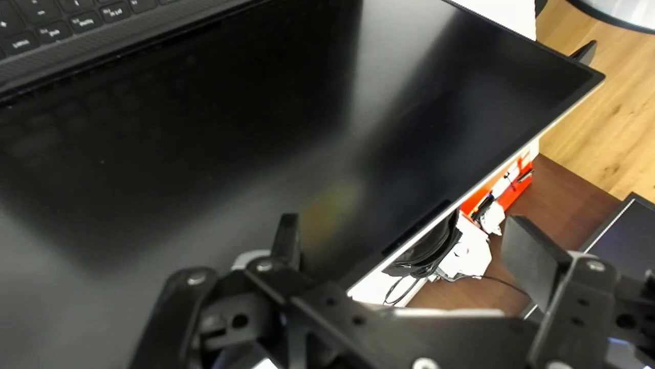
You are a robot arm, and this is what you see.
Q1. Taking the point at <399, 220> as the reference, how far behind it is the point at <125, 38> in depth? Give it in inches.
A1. Roughly 3.0 in.

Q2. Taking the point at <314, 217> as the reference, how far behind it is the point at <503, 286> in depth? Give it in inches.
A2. Roughly 44.5 in.

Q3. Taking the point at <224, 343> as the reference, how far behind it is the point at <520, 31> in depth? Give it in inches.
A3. Roughly 21.2 in.

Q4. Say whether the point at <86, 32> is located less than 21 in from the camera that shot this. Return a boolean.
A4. True

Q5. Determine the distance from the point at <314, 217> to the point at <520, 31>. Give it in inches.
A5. About 25.5 in apart.

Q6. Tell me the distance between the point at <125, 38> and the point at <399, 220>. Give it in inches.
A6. Somewhere around 8.4 in.

